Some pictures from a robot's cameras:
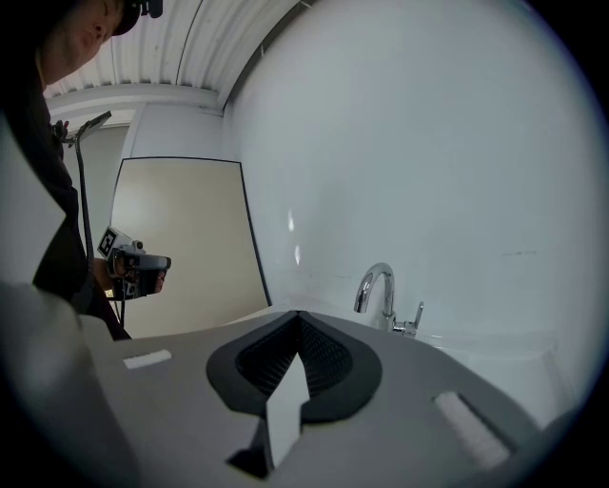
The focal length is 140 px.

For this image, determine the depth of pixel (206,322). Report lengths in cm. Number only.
67

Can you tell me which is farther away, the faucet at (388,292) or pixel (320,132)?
pixel (320,132)

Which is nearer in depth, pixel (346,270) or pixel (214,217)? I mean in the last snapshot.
pixel (346,270)

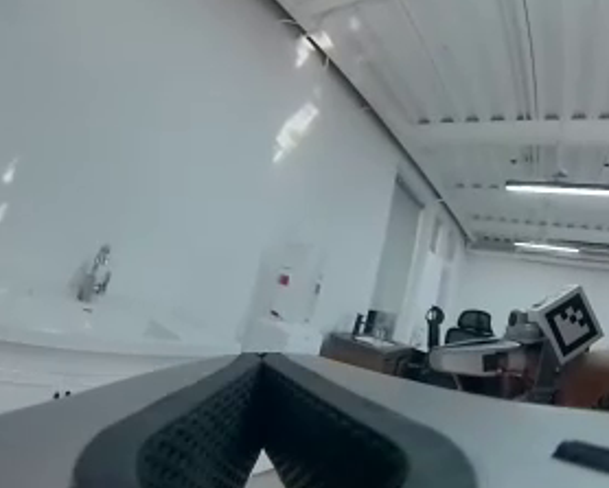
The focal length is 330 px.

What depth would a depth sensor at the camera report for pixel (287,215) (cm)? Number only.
229

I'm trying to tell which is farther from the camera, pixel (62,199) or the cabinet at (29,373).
pixel (62,199)

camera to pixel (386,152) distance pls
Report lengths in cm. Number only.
348

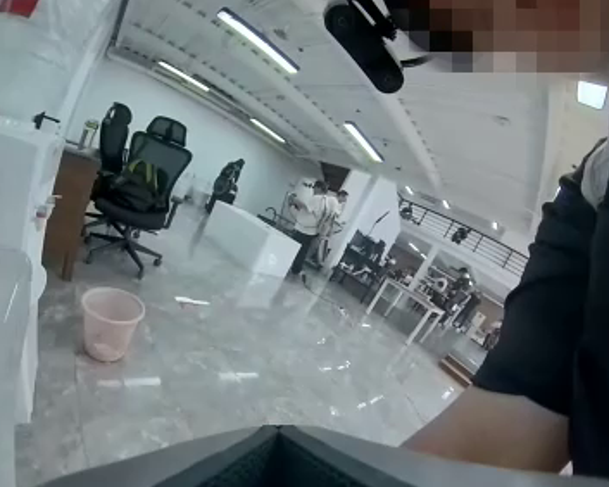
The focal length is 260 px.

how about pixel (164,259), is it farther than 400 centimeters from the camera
No.

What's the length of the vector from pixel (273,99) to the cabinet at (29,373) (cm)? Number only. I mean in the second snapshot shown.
195

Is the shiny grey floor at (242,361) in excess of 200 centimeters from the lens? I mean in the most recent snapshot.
No.

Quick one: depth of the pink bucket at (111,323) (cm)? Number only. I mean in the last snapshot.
81

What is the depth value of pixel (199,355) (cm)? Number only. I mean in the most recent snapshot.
127

